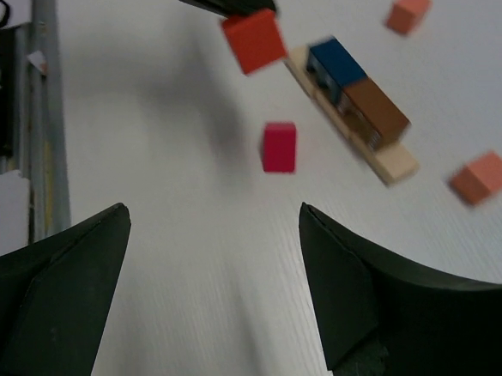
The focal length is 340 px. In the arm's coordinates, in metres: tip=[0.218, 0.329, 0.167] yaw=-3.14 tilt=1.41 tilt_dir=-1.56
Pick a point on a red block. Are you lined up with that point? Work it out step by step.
Red block: pixel (280, 135)
Where the gripper would land if it went straight down: (232, 284)
Gap right in the image ≈ 0.045 m
Gap up in the image ≈ 0.126 m
Image right, in the arm's axes = (cos(yaw), sin(yaw)) = (cos(-3.14), sin(-3.14)) = (-1.000, -0.002)
Image up, in the arm's axes = (-sin(yaw), cos(yaw)) = (0.002, -1.000)
Move = gap right * image right + gap up * image up = 0.045 * (-1.000, -0.002) + 0.126 * (0.002, -1.000) = (-0.045, -0.126) m
Goal = tip + move = (0.218, 0.329) + (-0.045, -0.126) = (0.173, 0.203) m
Distance to move = sqrt((-0.045)^2 + (-0.126)^2) = 0.134 m
Lined up (within 0.02 m)? 0.134 >= 0.02, so no
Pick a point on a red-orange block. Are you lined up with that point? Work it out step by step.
Red-orange block: pixel (411, 7)
Where the gripper would land if it went straight down: (232, 284)
Gap right in the image ≈ 0.200 m
Gap up in the image ≈ 0.284 m
Image right, in the arm's axes = (cos(yaw), sin(yaw)) = (cos(-3.14), sin(-3.14)) = (-1.000, -0.002)
Image up, in the arm's axes = (-sin(yaw), cos(yaw)) = (0.002, -1.000)
Move = gap right * image right + gap up * image up = 0.200 * (-1.000, -0.002) + 0.284 * (0.002, -1.000) = (-0.199, -0.284) m
Goal = tip + move = (0.218, 0.329) + (-0.199, -0.284) = (0.019, 0.045) m
Distance to move = sqrt((-0.199)^2 + (-0.284)^2) = 0.347 m
Lined up (within 0.02 m)? 0.347 >= 0.02, so no
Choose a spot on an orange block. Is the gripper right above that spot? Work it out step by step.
Orange block: pixel (253, 36)
Where the gripper would land if it went straight down: (232, 284)
Gap right in the image ≈ 0.021 m
Gap up in the image ≈ 0.112 m
Image right, in the arm's axes = (cos(yaw), sin(yaw)) = (cos(-3.14), sin(-3.14)) = (-1.000, -0.002)
Image up, in the arm's axes = (-sin(yaw), cos(yaw)) = (0.002, -1.000)
Move = gap right * image right + gap up * image up = 0.021 * (-1.000, -0.002) + 0.112 * (0.002, -1.000) = (-0.021, -0.112) m
Goal = tip + move = (0.218, 0.329) + (-0.021, -0.112) = (0.197, 0.217) m
Distance to move = sqrt((-0.021)^2 + (-0.112)^2) = 0.114 m
Lined up (within 0.02 m)? 0.114 >= 0.02, so no
